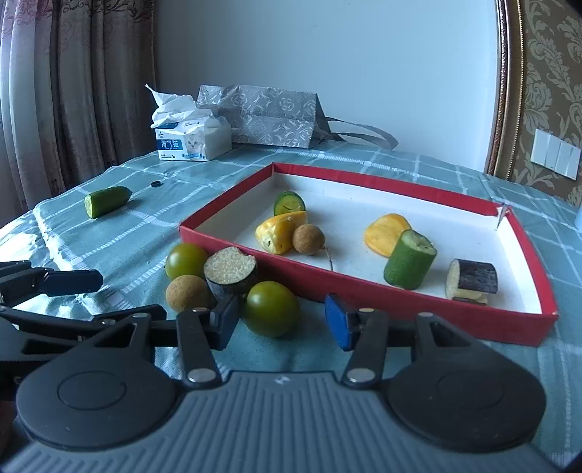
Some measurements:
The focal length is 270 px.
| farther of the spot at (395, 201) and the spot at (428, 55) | The spot at (428, 55) |
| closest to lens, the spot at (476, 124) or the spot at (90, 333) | The spot at (90, 333) |
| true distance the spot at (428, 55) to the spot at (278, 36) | 457 millimeters |
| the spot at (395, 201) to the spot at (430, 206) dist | 45 millimeters |
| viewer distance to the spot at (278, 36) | 699 millimeters |
